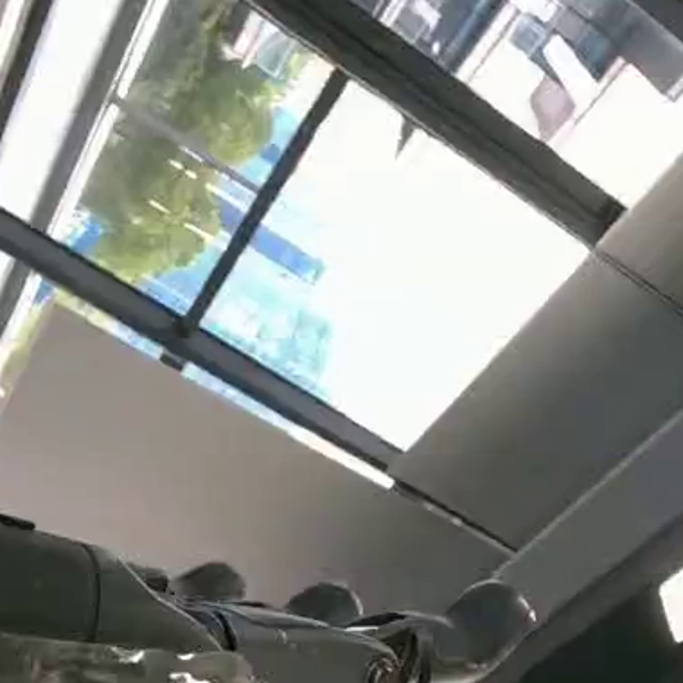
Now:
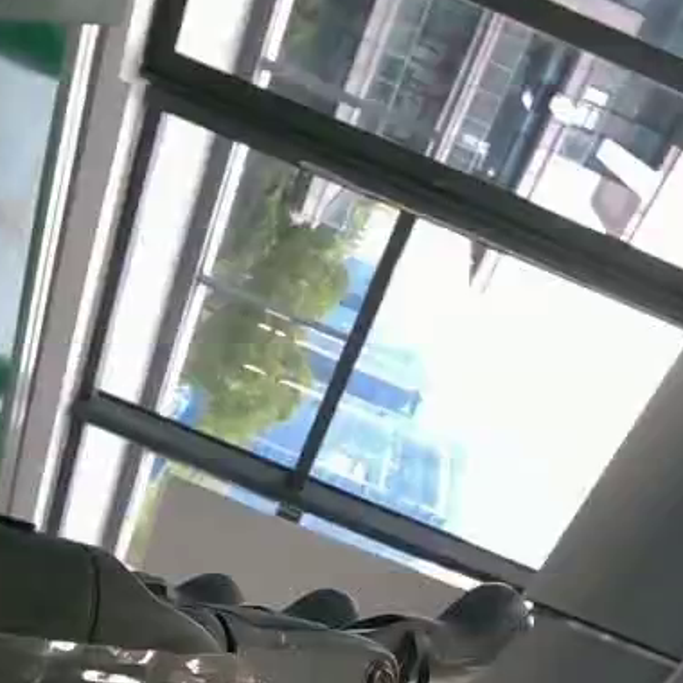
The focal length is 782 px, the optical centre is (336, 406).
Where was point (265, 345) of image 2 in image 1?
[173, 184]
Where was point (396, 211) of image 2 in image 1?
[330, 67]
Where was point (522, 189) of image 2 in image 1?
[463, 71]
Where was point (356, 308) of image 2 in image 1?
[273, 161]
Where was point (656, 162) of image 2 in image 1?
[600, 70]
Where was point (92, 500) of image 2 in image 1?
out of view
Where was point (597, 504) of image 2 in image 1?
[471, 398]
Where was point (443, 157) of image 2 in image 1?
[390, 19]
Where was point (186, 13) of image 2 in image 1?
out of view
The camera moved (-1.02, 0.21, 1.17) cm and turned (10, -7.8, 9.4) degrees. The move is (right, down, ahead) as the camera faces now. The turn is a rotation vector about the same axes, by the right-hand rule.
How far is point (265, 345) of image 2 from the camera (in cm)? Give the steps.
Same point in image 1: (173, 184)
Lens distortion: small
Without the rotation = (173, 184) rotated by (-10, 7.8, -9.4) degrees = (263, 348)
Disparity in y = 348 − 345 = 3 px, too small to triangulate
Estimated depth ≈ 324.8 cm
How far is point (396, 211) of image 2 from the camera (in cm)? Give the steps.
Same point in image 1: (330, 67)
Lens distortion: small
Without the rotation = (330, 67) rotated by (-10, 7.8, -9.4) degrees = (392, 215)
Disparity in x = 392 − 396 = -4 px, too small to triangulate
Estimated depth ≈ 297.3 cm
